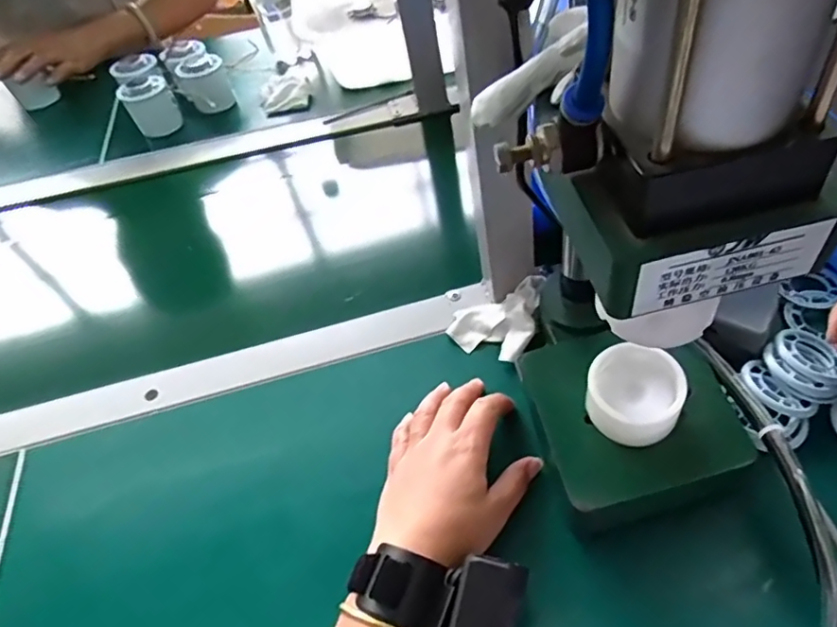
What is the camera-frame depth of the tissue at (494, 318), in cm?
47.5
